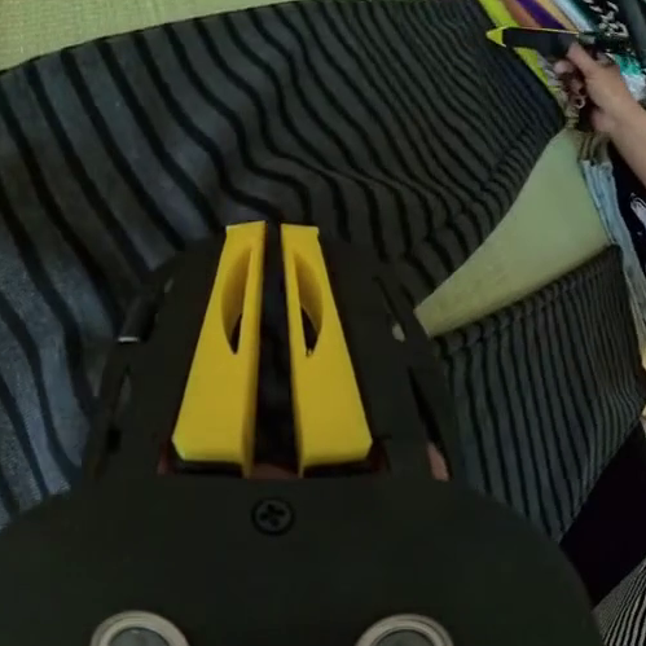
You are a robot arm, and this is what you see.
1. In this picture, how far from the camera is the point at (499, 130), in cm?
46.6
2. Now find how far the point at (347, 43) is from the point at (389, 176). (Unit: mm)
179
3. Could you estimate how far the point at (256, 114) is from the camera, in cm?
27.2
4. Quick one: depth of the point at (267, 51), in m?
0.286
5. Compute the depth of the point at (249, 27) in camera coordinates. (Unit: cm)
27.8
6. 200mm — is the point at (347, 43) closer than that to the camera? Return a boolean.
False
